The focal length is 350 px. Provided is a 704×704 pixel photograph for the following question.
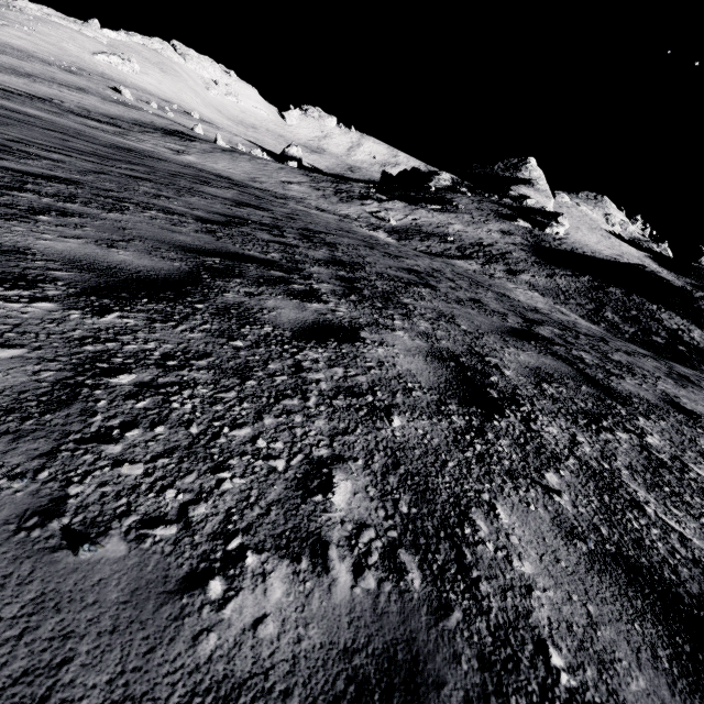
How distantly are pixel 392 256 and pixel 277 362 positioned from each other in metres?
9.00

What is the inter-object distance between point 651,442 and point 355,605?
2709 mm

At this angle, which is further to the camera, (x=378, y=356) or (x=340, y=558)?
(x=378, y=356)

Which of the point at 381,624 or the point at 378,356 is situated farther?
the point at 378,356

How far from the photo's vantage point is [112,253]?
253 centimetres

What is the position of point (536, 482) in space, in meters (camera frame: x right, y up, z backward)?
(0.78, -0.55, -1.50)

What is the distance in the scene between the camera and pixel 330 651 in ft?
2.20

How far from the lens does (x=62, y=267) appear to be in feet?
6.53

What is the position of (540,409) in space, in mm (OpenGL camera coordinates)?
(1270, -389, -2369)

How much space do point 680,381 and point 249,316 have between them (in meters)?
7.49

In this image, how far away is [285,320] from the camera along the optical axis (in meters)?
2.38

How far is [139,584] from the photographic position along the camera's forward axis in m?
0.67

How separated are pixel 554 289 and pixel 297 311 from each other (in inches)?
885

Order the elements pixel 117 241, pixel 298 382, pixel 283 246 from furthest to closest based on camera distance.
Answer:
1. pixel 283 246
2. pixel 117 241
3. pixel 298 382

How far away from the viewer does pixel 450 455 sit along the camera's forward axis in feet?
4.83

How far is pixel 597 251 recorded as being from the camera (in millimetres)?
41062

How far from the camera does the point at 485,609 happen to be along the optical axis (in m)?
0.86

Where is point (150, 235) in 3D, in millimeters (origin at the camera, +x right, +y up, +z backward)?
(-1954, 1124, -3408)

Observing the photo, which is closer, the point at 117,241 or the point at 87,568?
the point at 87,568

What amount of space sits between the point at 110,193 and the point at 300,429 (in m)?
5.67

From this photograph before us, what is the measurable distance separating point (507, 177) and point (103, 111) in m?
63.6

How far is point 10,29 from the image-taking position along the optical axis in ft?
222

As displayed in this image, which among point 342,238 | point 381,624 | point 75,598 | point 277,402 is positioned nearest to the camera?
point 75,598
